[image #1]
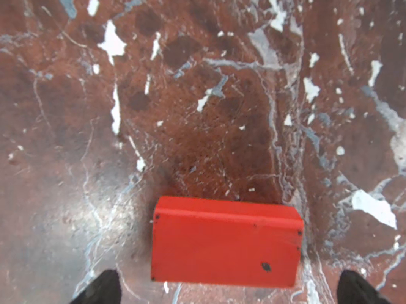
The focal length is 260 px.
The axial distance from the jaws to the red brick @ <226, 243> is 1.2 cm.
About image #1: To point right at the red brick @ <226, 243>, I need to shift 0.1 cm to the right and 0.5 cm up.
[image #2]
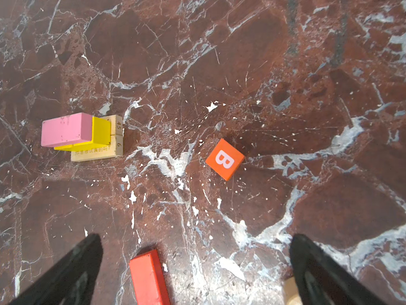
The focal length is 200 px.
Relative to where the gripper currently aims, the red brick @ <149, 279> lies 4.5 cm to the left and 13.9 cm down.
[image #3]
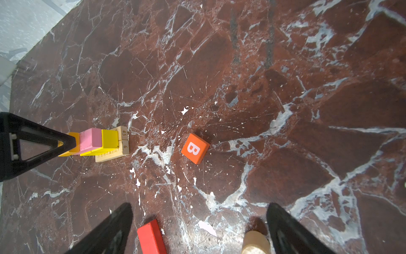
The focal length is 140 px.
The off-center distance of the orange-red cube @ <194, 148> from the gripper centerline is 0.2 cm to the left.
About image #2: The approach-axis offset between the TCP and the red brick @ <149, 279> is 6.0 cm.
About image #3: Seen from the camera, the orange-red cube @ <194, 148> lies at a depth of 19.7 cm.
